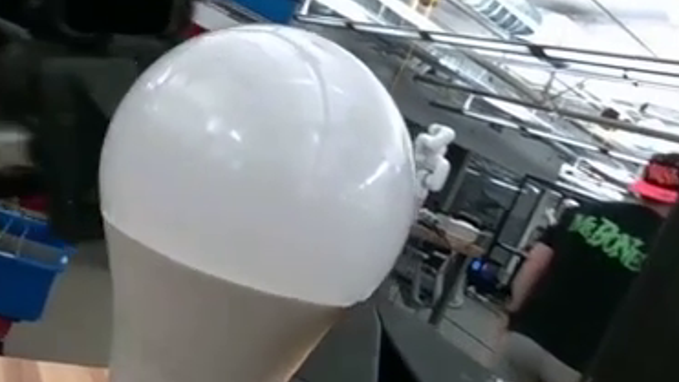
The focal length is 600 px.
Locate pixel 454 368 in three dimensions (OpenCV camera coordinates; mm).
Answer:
(15, 23, 75)

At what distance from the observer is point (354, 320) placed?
9.4 cm

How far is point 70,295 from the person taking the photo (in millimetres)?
2847

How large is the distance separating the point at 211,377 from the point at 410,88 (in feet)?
18.946

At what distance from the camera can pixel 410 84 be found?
575.3 cm

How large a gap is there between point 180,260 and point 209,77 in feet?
0.112

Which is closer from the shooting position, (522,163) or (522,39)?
(522,39)

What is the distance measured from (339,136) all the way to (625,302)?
138.6cm

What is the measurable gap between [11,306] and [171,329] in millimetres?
1990

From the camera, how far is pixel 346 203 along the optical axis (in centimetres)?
10.7

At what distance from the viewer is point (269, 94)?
0.109m

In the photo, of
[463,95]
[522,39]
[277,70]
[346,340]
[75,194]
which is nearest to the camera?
[346,340]

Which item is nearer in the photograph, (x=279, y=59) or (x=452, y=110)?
(x=279, y=59)

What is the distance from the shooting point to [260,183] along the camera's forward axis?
0.105m

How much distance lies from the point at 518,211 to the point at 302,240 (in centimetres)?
623.4

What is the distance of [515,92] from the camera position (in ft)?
18.759

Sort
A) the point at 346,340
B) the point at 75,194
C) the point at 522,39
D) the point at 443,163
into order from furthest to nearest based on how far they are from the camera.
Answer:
1. the point at 522,39
2. the point at 443,163
3. the point at 75,194
4. the point at 346,340

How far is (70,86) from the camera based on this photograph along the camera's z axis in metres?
0.181

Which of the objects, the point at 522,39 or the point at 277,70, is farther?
the point at 522,39

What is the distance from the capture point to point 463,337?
478.9 cm

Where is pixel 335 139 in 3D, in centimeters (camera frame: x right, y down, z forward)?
(-0.1, -0.9, 10.9)

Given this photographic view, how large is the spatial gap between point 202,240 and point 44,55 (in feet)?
0.419

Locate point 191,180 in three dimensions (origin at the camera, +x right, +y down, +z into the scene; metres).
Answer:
(-0.027, -0.002, 0.106)
